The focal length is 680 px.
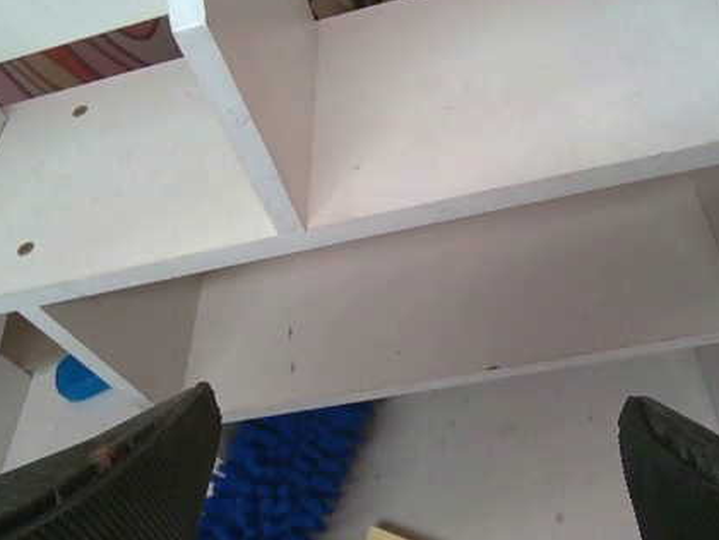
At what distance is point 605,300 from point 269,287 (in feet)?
0.67

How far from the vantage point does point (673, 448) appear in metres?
0.11

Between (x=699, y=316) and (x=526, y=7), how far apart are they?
171 millimetres

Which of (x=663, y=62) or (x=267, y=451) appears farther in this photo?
(x=267, y=451)

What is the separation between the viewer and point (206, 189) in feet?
0.99

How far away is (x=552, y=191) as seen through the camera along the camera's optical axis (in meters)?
0.25

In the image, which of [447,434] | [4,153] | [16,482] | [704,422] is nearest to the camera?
[16,482]

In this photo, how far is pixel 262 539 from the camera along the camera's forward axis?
39.0cm

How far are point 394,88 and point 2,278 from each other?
19.0 centimetres

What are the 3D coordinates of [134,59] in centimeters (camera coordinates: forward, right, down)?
(61.9, -19.2, -18.0)

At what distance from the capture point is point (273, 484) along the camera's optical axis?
0.40 metres

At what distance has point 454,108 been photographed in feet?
0.92

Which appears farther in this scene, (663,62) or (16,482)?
(663,62)

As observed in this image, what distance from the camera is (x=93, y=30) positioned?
360 mm

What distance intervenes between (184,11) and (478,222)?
0.24 m

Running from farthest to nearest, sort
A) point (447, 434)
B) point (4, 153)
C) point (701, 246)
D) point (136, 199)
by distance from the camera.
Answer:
point (447, 434), point (4, 153), point (701, 246), point (136, 199)

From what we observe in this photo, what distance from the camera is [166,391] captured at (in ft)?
1.28

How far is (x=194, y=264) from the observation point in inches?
11.25

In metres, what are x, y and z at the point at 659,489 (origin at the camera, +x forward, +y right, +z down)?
(0.117, 0.055, 0.040)

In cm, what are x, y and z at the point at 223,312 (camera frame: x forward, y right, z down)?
(43.3, -8.4, 2.7)

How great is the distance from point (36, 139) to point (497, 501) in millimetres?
339

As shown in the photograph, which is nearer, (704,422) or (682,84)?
(682,84)

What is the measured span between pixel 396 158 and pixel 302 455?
0.22 meters
